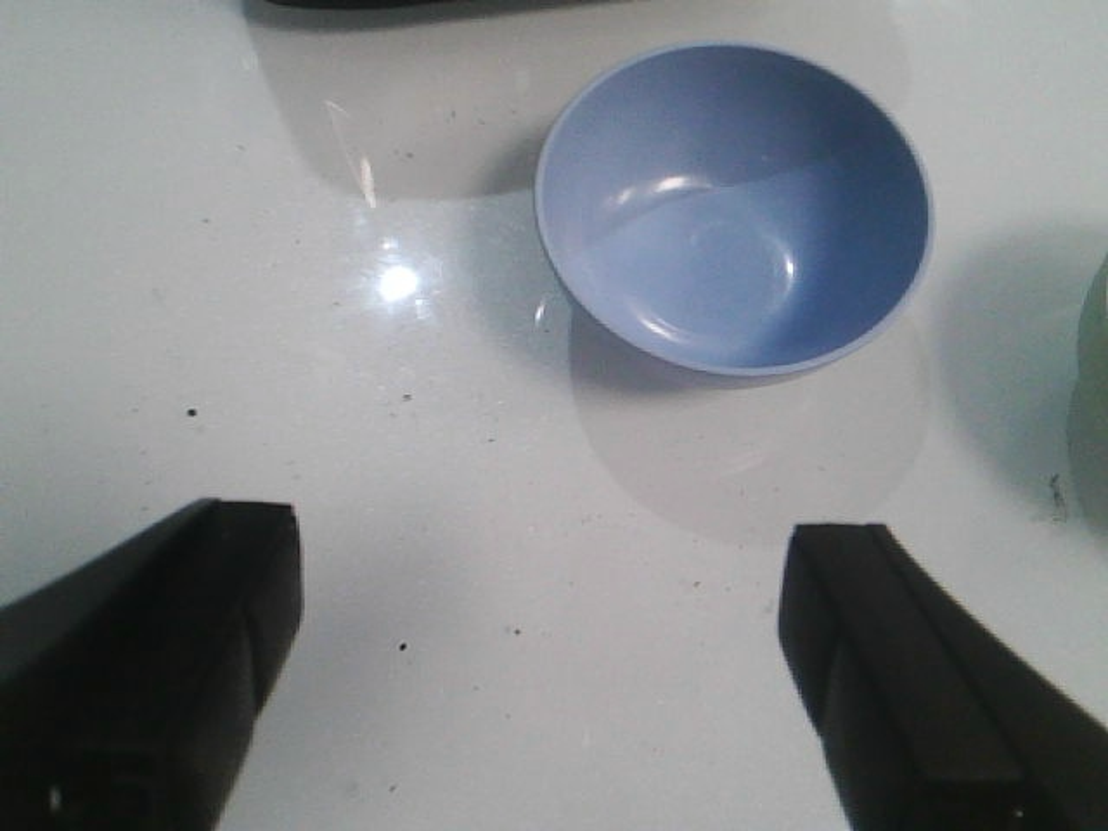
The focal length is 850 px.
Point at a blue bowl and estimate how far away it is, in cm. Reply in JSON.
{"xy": [733, 203], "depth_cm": 34.2}
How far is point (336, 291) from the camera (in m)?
0.331
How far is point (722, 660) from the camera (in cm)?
27.9
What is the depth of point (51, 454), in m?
0.304
